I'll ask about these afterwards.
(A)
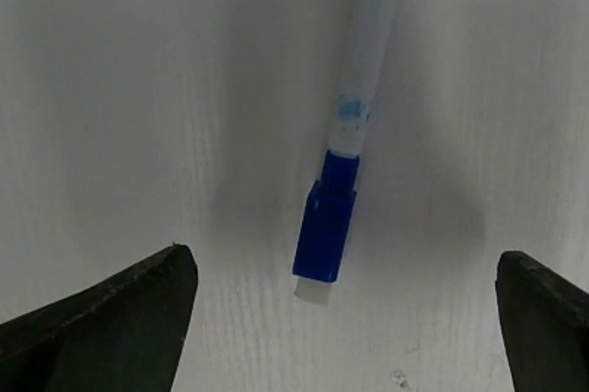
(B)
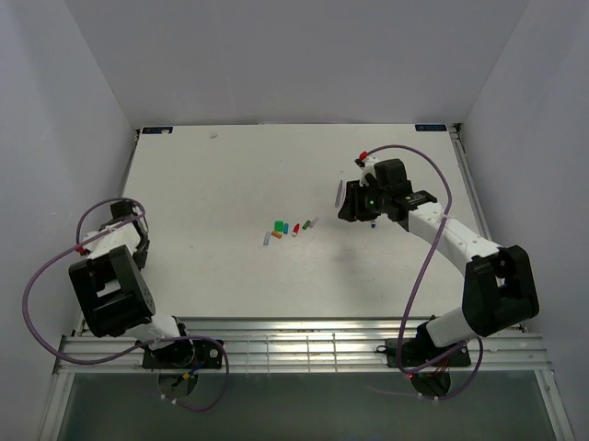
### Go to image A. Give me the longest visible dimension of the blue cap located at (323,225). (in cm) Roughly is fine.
Measured end to end, the blue cap located at (323,225) is approximately 3 centimetres.

